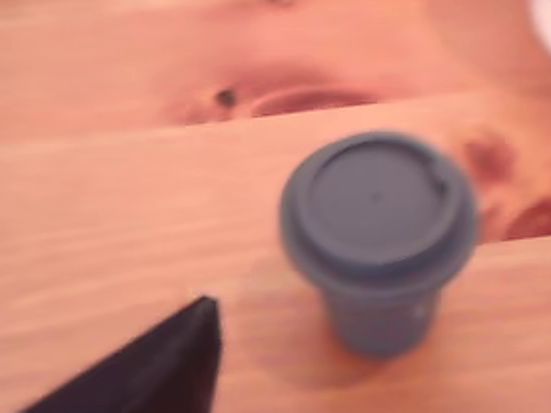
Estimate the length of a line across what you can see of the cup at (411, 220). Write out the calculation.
Physical size ≈ 3.3 cm
Endpoints: (311, 281), (470, 185)
Apparent size = √((470 − 311)² + (281 − 185)²) = 186 px
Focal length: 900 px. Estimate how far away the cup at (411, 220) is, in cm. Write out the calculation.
Distance from the camera = focal length × physical size / apparent size = 900 × 3.3 / 186 = 16.0 cm
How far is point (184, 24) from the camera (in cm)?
24.9
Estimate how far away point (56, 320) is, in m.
0.188
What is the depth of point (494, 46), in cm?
24.4
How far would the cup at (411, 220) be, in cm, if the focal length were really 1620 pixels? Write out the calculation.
Distance from the camera = focal length × physical size / apparent size = 1620 × 3.3 / 186 = 28.7 cm
